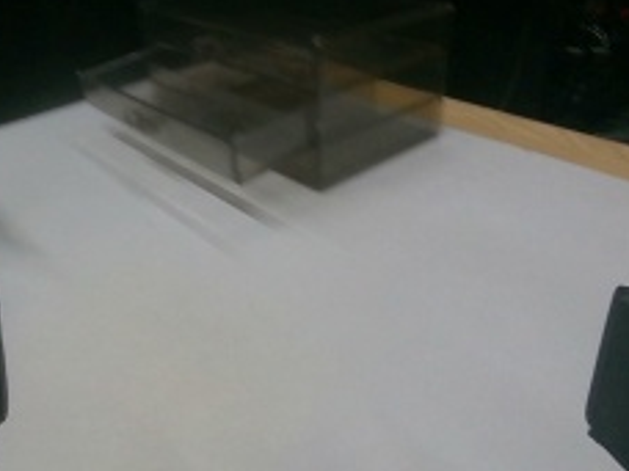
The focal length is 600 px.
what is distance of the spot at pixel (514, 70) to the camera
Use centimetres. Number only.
165.5

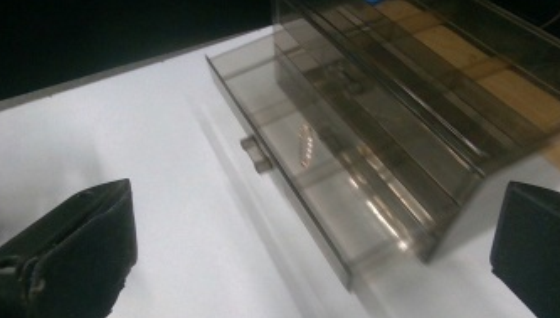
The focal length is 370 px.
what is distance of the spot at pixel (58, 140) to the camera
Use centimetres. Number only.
35.2

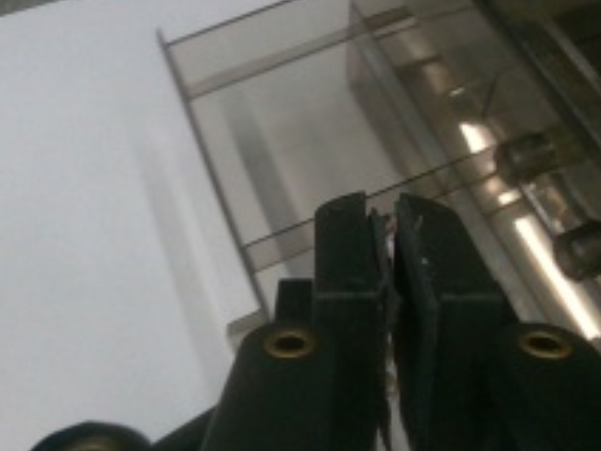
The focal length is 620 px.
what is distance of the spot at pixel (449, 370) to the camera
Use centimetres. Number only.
7.7

